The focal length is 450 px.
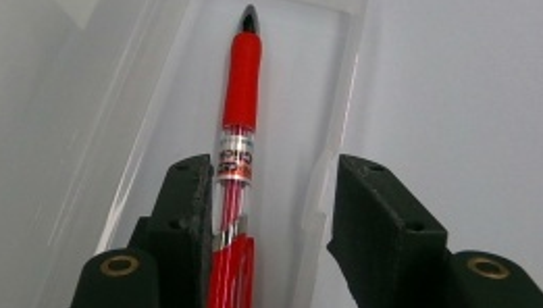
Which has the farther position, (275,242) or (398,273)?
(275,242)

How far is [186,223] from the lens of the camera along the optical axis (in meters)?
0.07

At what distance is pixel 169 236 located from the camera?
0.235 feet

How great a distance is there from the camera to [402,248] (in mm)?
73

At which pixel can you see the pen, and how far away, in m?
(242,121), 0.155 m

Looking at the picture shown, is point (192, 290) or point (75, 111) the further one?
point (75, 111)

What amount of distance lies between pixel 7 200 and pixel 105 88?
0.05 meters

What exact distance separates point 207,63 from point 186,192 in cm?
10.2

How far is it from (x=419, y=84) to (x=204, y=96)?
0.273ft

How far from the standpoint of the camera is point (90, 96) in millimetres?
163

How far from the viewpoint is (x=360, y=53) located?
185 millimetres

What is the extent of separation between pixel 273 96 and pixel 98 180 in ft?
0.23

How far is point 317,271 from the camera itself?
0.15 meters

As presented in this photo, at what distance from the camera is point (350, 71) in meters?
0.18

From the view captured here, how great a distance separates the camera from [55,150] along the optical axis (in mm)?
157

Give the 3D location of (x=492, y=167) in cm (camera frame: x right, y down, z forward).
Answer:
(7.9, 0.5, 17.0)

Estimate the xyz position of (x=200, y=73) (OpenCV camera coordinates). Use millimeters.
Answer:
(-28, -31, 175)
